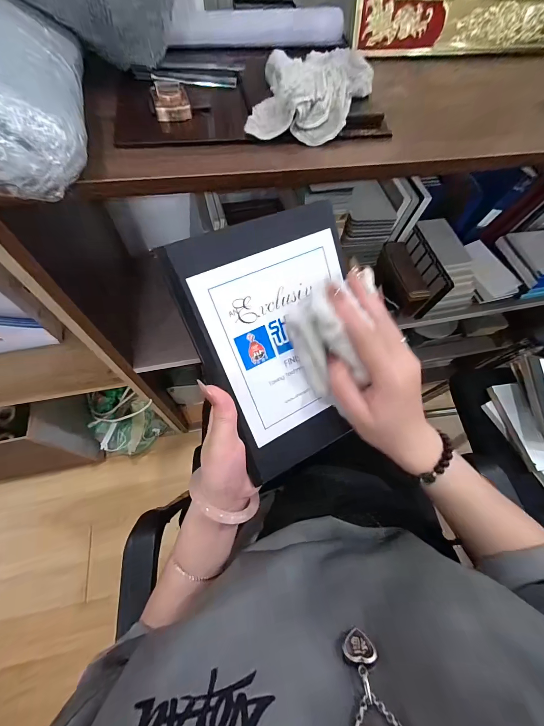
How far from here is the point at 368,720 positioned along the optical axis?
0.153 metres

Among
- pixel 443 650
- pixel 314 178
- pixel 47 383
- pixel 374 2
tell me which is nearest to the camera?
pixel 443 650

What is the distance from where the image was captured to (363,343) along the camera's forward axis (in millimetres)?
217

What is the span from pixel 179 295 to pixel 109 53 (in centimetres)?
33.8

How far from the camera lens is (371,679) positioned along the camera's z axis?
17.0 centimetres

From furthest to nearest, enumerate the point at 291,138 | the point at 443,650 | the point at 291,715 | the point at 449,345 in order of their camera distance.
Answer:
the point at 449,345 → the point at 291,138 → the point at 443,650 → the point at 291,715

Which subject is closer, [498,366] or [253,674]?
[253,674]

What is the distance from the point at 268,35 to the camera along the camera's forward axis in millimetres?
440

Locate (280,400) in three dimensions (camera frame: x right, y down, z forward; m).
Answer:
(0.008, 0.033, 0.256)

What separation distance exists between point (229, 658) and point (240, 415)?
151 mm

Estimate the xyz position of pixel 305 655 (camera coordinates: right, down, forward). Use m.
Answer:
(0.020, 0.179, 0.179)

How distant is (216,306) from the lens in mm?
221

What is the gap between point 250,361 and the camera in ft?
0.785

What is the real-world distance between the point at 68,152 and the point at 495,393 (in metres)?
0.793

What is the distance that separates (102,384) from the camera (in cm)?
88.8

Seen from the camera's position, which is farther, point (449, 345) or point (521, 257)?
point (449, 345)

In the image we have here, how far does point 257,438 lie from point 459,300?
65.7cm

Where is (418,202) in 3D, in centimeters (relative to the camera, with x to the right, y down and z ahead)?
(29.5, -32.3, 58.6)

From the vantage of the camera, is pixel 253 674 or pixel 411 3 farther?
pixel 411 3

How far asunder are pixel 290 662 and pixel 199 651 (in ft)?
0.188

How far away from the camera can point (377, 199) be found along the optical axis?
567 millimetres

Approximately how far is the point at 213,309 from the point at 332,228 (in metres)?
0.125

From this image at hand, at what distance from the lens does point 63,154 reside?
0.747 feet
